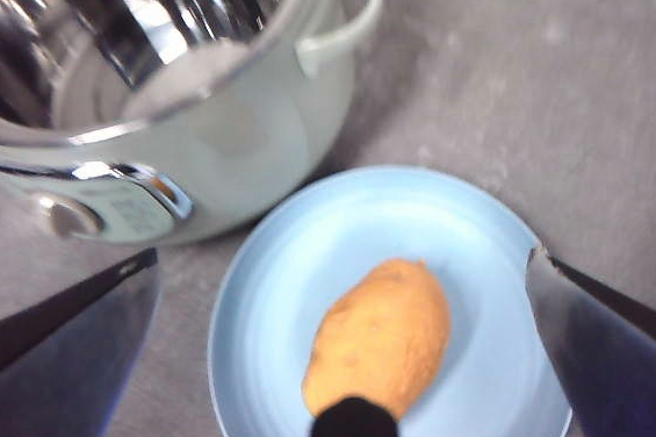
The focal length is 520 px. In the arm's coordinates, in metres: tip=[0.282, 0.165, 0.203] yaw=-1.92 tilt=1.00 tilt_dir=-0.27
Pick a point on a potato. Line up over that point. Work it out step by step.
Potato: at (382, 338)
Spot straight below the gripper: (379, 387)
Error right in the picture: about 0.003 m
Error up in the picture: about 0.020 m
Picture right, in the arm's axes = (cos(yaw), sin(yaw)) = (cos(-1.92), sin(-1.92)) = (-0.342, -0.940)
Picture up, in the arm's axes = (-sin(yaw), cos(yaw)) = (0.940, -0.342)
Move = error right * picture right + error up * picture up = 0.003 * (-0.342, -0.940) + 0.020 * (0.940, -0.342) = (0.018, -0.010) m
New position = tip + move = (0.282, 0.165) + (0.018, -0.010) = (0.300, 0.155) m
Distance to move = sqrt(0.018^2 + (-0.010)^2) = 0.021 m
Lined up to begin with (within 0.02 m)? 0.021 >= 0.02, so no
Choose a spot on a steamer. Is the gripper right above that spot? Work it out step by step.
Steamer: at (141, 23)
Spot straight below the gripper: (379, 387)
Error right in the picture: about -0.169 m
Error up in the picture: about 0.258 m
Picture right, in the arm's axes = (cos(yaw), sin(yaw)) = (cos(-1.92), sin(-1.92)) = (-0.342, -0.940)
Picture up, in the arm's axes = (-sin(yaw), cos(yaw)) = (0.940, -0.342)
Move = error right * picture right + error up * picture up = -0.169 * (-0.342, -0.940) + 0.258 * (0.940, -0.342) = (0.300, 0.071) m
New position = tip + move = (0.282, 0.165) + (0.300, 0.071) = (0.582, 0.236) m
Distance to move = sqrt(0.300^2 + 0.071^2) = 0.308 m
Lined up (within 0.02 m)? 0.308 >= 0.02, so no
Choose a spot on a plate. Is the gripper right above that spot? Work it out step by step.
Plate: at (303, 269)
Spot straight below the gripper: (379, 387)
Error right in the picture: about -0.047 m
Error up in the picture: about 0.081 m
Picture right, in the arm's axes = (cos(yaw), sin(yaw)) = (cos(-1.92), sin(-1.92)) = (-0.342, -0.940)
Picture up, in the arm's axes = (-sin(yaw), cos(yaw)) = (0.940, -0.342)
Move = error right * picture right + error up * picture up = -0.047 * (-0.342, -0.940) + 0.081 * (0.940, -0.342) = (0.092, 0.016) m
New position = tip + move = (0.282, 0.165) + (0.092, 0.016) = (0.374, 0.181) m
Distance to move = sqrt(0.092^2 + 0.016^2) = 0.093 m
Lined up (within 0.02 m)? 0.093 >= 0.02, so no
